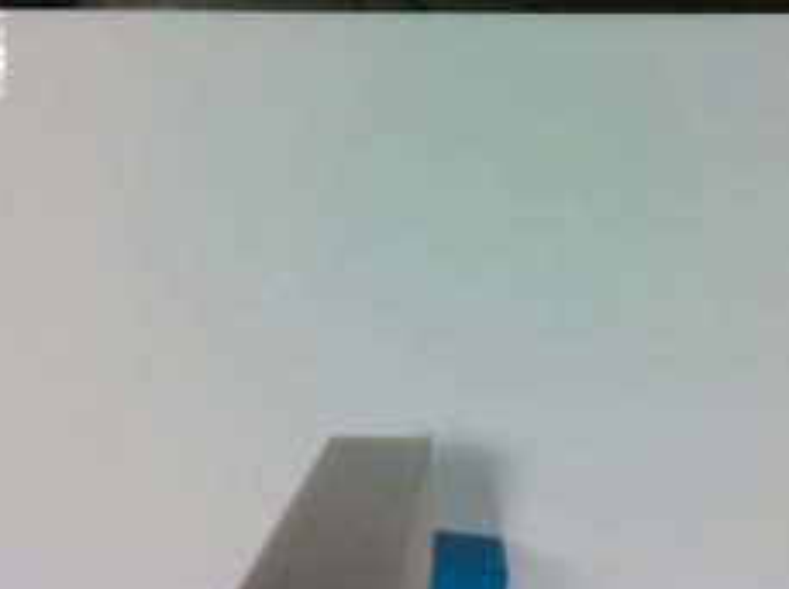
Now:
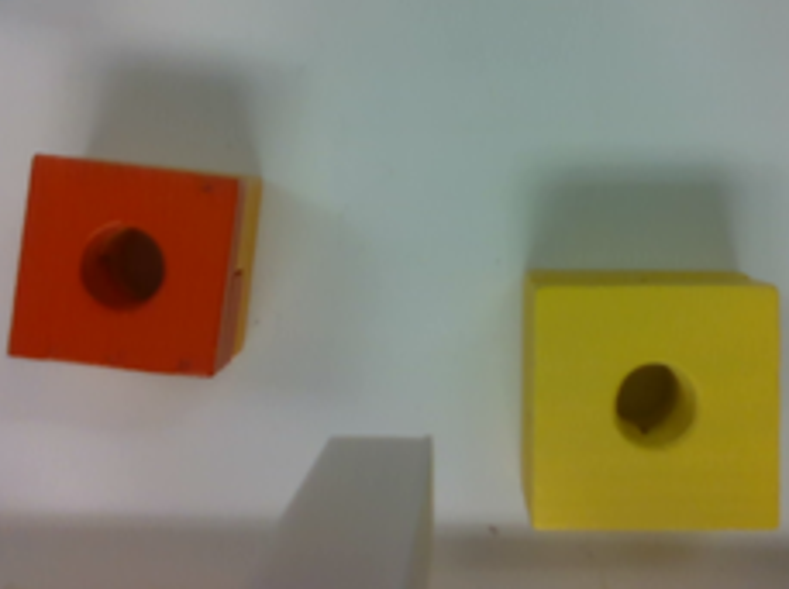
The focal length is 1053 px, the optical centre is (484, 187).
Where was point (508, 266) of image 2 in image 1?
out of view
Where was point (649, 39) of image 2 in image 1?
out of view
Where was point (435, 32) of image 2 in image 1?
out of view
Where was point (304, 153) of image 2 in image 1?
out of view
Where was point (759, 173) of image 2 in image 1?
out of view
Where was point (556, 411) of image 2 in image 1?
out of view
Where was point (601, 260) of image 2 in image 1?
out of view
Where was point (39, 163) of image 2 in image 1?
out of view
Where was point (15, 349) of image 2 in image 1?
out of view
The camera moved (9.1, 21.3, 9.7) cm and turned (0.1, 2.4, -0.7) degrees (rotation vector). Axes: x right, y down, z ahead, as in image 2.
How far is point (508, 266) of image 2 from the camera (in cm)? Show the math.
Match in image 1: out of view, so can't triangulate
Estimated depth ≈ 24.3 cm
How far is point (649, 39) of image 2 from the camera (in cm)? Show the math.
Match in image 1: out of view, so can't triangulate
Estimated depth ≈ 24.4 cm
